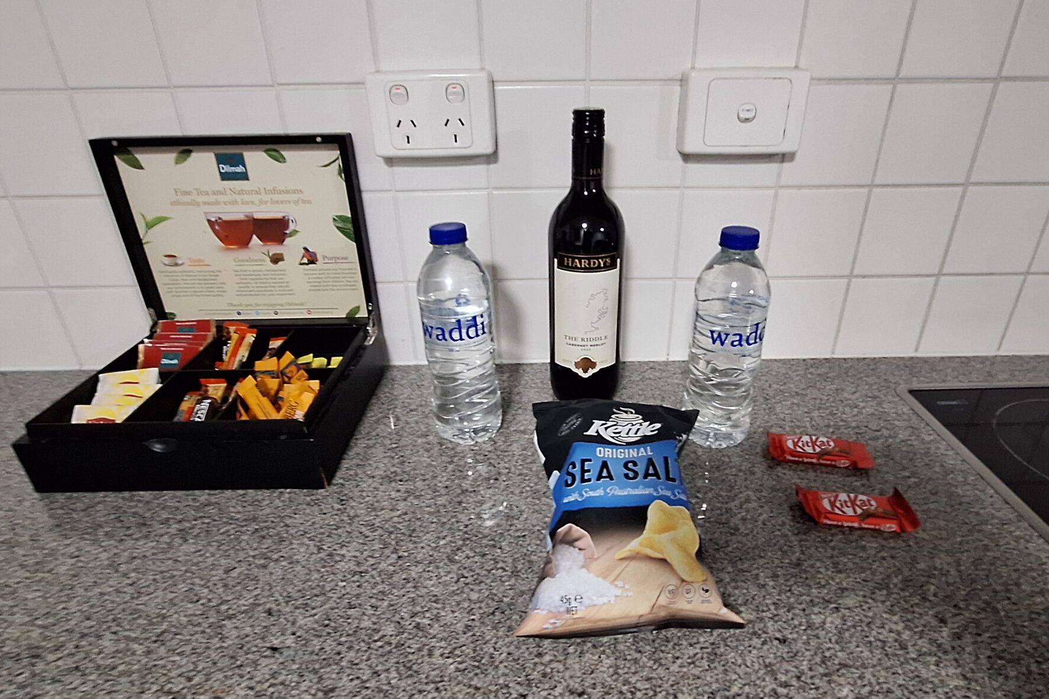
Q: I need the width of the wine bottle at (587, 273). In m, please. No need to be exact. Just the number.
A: 0.06
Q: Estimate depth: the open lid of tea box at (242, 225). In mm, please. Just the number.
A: 736
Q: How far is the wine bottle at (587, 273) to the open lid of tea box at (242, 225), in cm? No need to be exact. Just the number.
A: 38
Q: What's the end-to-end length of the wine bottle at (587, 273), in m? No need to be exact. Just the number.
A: 0.26
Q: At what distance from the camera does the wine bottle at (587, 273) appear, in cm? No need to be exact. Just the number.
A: 63
